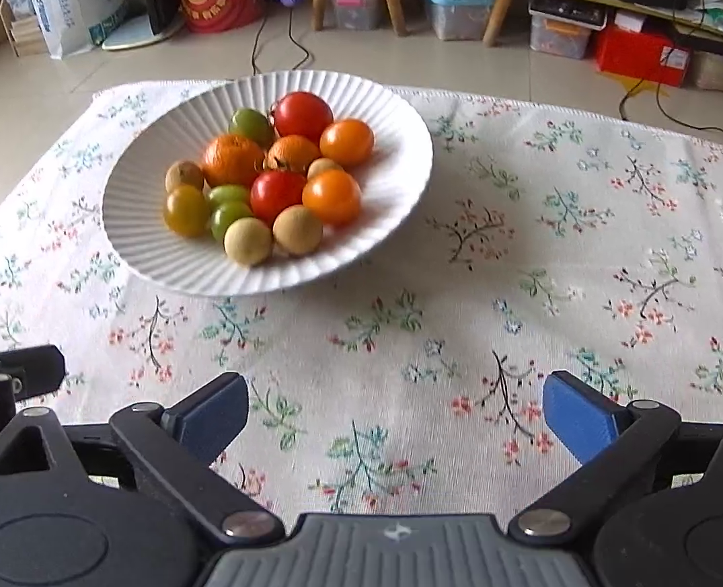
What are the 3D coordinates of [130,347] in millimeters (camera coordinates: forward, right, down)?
(264, -132, 32)

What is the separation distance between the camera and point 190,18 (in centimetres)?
119.5

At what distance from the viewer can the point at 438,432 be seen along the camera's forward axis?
226 millimetres

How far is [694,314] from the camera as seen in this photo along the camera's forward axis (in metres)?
0.250

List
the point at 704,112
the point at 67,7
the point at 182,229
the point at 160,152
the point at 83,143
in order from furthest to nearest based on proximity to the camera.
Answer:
the point at 67,7
the point at 704,112
the point at 83,143
the point at 160,152
the point at 182,229

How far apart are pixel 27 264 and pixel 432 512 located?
12.48 inches

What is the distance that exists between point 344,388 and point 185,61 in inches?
46.45

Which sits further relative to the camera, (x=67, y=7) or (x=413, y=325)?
(x=67, y=7)

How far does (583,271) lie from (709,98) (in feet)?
3.556

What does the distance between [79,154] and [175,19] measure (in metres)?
1.119

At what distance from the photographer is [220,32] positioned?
1202mm

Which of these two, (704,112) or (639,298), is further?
(704,112)

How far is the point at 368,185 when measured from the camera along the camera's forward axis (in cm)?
29.5

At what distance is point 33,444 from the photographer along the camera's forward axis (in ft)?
0.247

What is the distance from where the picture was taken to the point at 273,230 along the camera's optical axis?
0.274m

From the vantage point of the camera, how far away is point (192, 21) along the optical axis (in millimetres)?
1196

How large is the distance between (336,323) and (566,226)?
158mm

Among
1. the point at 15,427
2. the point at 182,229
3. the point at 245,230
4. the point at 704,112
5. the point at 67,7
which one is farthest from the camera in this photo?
the point at 67,7

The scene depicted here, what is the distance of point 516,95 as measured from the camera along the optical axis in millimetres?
955

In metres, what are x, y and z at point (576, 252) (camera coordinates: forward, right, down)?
(0.286, 0.131, -0.024)

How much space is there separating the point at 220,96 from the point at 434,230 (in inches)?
7.54

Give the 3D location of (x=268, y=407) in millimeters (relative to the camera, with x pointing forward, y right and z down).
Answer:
(241, -46, 56)
